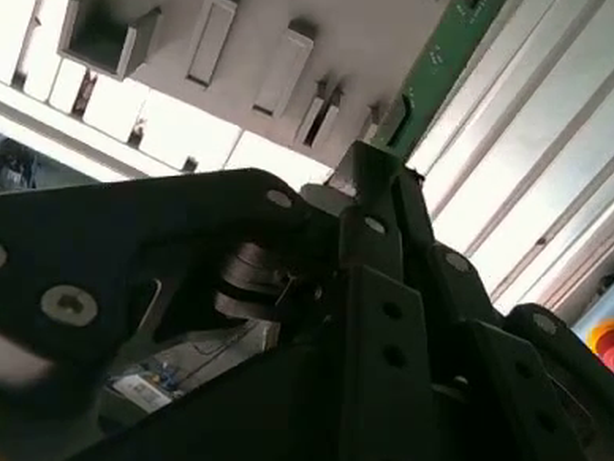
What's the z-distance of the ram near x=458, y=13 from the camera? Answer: around 15.9 cm
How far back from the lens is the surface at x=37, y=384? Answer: around 7.1 cm
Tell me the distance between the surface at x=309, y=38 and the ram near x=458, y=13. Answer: around 20.6 cm
